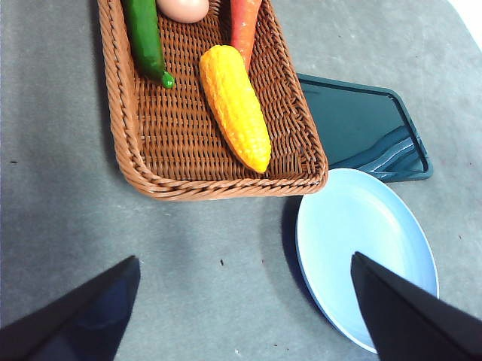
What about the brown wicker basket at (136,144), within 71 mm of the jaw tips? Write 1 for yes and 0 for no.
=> 0
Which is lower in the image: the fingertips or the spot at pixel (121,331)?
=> The spot at pixel (121,331)
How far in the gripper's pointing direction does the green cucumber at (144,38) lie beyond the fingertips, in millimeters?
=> Approximately 250 mm
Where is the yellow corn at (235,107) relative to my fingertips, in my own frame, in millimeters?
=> Left 12 mm; up 22 mm; forward 228 mm
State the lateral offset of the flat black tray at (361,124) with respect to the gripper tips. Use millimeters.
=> Right 169 mm
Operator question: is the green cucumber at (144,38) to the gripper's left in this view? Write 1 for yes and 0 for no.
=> 1
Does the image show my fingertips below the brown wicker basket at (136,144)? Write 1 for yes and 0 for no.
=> 1
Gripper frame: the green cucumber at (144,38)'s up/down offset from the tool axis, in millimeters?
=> Up 84 mm
